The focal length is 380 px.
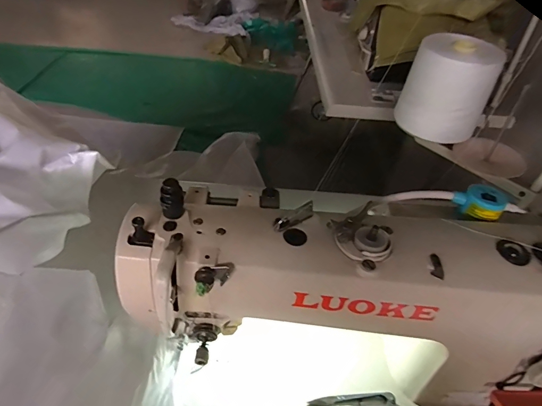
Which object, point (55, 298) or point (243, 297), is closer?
point (243, 297)

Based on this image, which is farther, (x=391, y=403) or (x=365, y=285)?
(x=391, y=403)

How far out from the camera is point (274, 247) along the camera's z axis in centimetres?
32.2

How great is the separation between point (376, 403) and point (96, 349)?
1.067 feet

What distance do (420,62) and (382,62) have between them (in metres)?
0.32

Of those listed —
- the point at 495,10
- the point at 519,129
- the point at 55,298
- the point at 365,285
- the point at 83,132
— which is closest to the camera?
the point at 365,285

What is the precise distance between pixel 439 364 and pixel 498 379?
7.7 centimetres

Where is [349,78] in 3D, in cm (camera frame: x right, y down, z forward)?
(24.3, -38.3, 117.7)

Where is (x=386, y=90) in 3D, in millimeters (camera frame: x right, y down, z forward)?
(344, -335, 1128)

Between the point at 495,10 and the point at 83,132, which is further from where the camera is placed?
the point at 83,132

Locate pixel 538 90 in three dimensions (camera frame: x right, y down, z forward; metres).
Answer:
(0.746, -0.315, 1.057)

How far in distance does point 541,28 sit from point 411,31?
0.34 metres

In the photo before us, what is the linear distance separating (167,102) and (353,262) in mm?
2571

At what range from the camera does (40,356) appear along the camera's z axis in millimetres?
392

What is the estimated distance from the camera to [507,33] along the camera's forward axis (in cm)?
103.0

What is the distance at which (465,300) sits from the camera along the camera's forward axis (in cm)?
32.1

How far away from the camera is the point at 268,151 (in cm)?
237.0

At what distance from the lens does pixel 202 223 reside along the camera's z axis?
0.33 metres

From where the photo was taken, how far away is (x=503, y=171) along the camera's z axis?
2.316 feet

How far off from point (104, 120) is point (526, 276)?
2.16 metres

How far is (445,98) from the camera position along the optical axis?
690mm

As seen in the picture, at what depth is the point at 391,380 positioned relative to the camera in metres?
0.46

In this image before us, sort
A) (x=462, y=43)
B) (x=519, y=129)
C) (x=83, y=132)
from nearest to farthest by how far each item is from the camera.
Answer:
(x=462, y=43)
(x=519, y=129)
(x=83, y=132)
